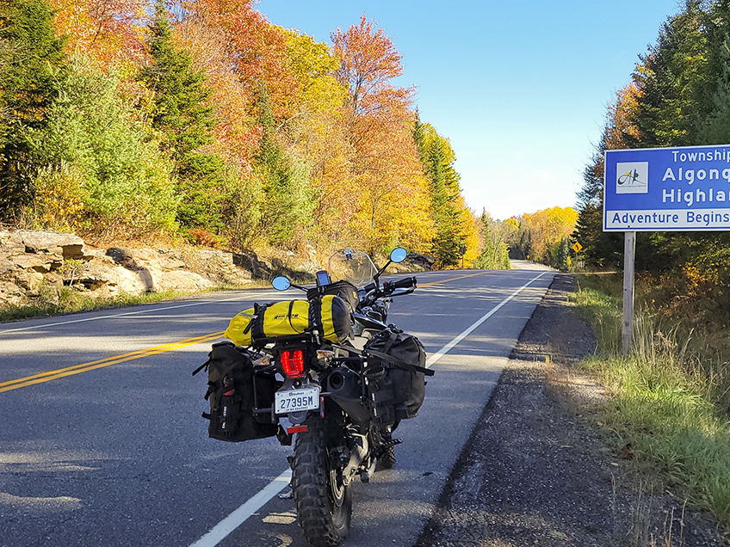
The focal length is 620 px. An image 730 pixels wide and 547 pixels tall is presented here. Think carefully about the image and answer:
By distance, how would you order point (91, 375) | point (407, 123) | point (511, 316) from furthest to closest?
1. point (407, 123)
2. point (511, 316)
3. point (91, 375)

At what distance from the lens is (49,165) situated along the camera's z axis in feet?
62.9

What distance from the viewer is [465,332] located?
12.0 m

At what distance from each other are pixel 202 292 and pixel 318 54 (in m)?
24.7

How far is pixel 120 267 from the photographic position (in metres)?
19.5

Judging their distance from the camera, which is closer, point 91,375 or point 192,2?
point 91,375

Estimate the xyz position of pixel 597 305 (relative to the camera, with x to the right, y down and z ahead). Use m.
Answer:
(6.47, 0.90, 16.98)

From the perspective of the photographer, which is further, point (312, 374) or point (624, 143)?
point (624, 143)

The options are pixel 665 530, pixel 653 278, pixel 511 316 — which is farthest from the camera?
pixel 653 278

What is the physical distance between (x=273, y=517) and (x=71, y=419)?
2956 mm

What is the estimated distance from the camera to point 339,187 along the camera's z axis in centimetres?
3943

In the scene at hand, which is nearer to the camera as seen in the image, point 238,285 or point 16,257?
point 16,257

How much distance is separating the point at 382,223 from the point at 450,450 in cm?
4085

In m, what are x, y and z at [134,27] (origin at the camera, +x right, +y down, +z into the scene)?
(-11.29, -12.09, 31.20)

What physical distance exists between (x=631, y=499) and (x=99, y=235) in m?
20.7

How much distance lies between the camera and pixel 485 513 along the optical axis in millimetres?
3933

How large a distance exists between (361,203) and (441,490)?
1544 inches

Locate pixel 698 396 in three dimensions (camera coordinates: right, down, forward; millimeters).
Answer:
(3781, 1400, 6872)

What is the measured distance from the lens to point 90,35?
28.0m

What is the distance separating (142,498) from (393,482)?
170 centimetres

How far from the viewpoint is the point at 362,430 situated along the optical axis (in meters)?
3.62

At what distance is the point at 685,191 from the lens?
8733 millimetres

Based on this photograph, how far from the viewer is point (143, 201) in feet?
71.5
